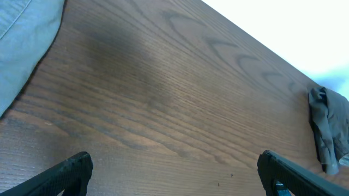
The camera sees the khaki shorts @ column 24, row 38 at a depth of 8 inches.
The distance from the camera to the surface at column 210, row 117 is 14 inches.
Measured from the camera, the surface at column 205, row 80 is 14 inches away.
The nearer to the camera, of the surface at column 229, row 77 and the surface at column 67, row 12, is the surface at column 67, row 12.
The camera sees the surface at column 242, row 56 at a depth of 18 inches.
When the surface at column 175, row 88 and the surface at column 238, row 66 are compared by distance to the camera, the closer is the surface at column 175, row 88.
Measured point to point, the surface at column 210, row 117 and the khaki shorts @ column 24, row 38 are 12 inches apart.
